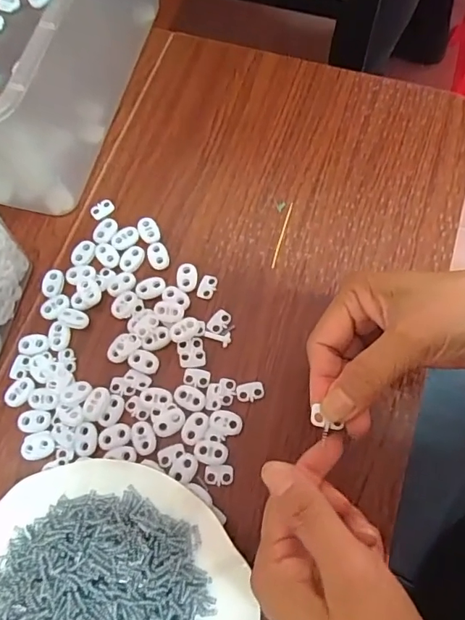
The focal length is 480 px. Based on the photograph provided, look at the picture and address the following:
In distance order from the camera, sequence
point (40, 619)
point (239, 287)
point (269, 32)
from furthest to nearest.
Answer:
point (269, 32) → point (239, 287) → point (40, 619)

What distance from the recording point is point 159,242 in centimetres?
37.7

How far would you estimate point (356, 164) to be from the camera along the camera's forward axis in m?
0.400

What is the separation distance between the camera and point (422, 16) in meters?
1.042

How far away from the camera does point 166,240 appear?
0.380 metres

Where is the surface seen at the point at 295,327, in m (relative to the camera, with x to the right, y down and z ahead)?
(0.046, 0.013, 0.354)

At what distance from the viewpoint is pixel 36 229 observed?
39.1 centimetres

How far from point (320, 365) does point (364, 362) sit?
0.102 feet

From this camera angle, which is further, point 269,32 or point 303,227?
point 269,32

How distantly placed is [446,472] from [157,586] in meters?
0.271

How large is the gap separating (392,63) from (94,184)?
0.924 meters

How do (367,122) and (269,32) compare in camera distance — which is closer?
(367,122)

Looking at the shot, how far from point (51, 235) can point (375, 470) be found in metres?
0.300

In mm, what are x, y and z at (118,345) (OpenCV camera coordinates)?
(-82, 26, 348)

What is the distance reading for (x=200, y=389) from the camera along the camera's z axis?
1.112ft

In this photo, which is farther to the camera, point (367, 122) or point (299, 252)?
point (367, 122)

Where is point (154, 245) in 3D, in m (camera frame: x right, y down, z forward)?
(-0.061, -0.051, 0.376)

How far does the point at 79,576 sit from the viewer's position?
0.923 ft

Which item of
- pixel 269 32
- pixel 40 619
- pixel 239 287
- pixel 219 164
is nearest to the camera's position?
pixel 40 619

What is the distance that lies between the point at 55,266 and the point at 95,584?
0.733 ft

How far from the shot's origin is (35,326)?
363 mm

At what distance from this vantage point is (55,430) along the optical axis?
13.12 inches

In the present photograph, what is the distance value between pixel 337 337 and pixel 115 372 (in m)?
0.165
